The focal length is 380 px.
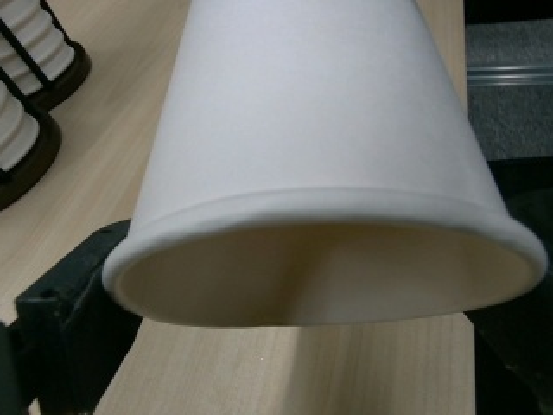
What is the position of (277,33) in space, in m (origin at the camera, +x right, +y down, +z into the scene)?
(0.000, -0.030, 0.064)

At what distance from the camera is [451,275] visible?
0.083 metres

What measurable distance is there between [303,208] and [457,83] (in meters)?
0.217

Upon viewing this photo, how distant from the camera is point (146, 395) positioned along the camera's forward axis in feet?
0.507

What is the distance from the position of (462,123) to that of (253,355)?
0.124m

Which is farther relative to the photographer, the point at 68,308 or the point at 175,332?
the point at 175,332

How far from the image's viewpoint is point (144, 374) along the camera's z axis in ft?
0.524

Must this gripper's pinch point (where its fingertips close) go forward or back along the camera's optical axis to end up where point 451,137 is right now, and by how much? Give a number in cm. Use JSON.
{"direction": "back", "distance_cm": 5.3}

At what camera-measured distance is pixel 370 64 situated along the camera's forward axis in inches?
2.43

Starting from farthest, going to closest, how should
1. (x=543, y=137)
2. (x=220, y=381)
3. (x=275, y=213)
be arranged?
(x=543, y=137)
(x=220, y=381)
(x=275, y=213)

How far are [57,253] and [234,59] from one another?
0.643 ft

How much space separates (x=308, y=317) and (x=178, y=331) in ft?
0.299

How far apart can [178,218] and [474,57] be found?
50.34 inches

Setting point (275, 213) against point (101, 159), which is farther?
point (101, 159)

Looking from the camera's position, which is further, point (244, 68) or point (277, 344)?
point (277, 344)

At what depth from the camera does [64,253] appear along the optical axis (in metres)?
0.211

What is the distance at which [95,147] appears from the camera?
26.2 cm

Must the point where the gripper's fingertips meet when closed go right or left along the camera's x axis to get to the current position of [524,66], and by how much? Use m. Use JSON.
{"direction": "right", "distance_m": 0.677}

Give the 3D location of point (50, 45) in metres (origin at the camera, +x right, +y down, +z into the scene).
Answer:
(-0.182, -0.130, 0.298)

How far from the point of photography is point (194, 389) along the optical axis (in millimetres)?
152

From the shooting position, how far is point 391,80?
0.061m

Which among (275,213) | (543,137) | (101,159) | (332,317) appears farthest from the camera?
(543,137)

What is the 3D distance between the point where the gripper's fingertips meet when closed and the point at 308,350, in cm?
6.2

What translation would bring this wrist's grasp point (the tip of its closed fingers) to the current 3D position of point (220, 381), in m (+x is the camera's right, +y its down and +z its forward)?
(-0.031, 0.063, 0.038)

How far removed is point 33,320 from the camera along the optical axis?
6.1 cm

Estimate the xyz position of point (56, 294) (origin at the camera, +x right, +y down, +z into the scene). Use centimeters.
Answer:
(-3.8, 1.5, 6.4)
